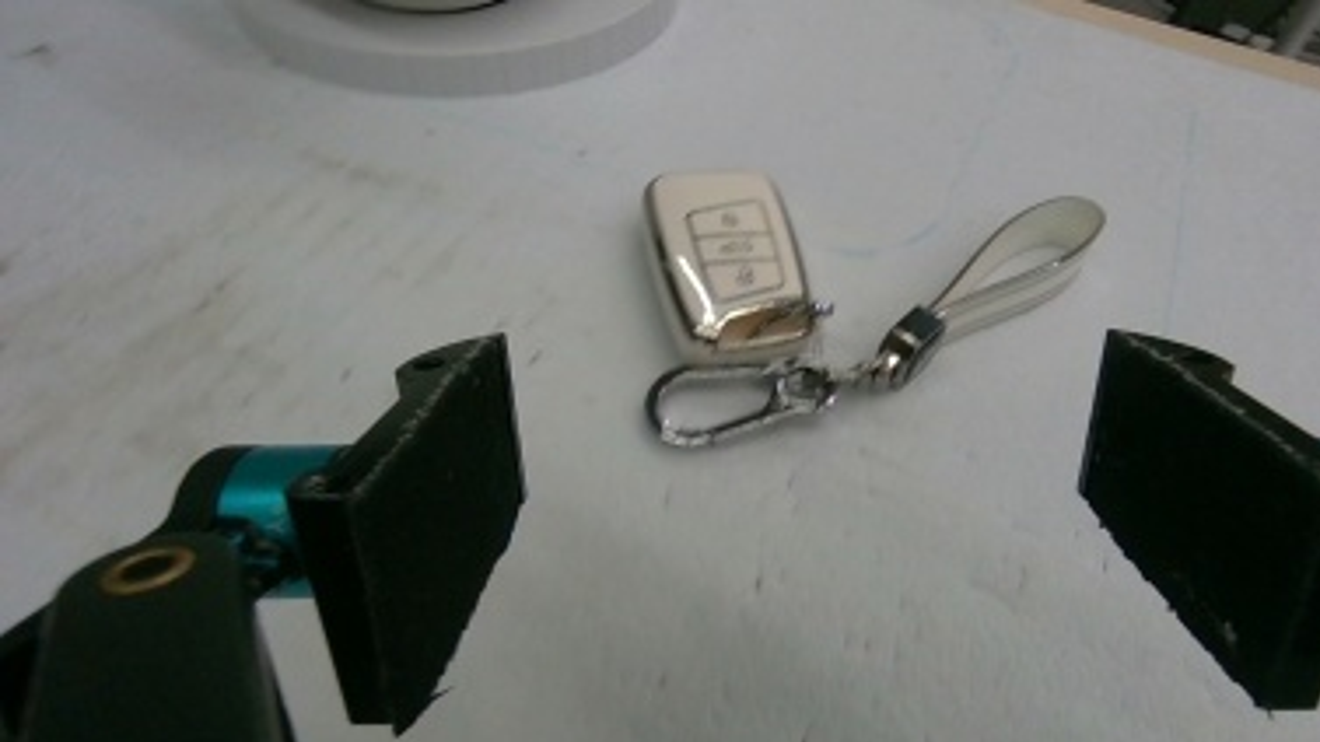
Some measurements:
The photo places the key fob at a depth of 19 cm.
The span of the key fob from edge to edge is 4 cm.
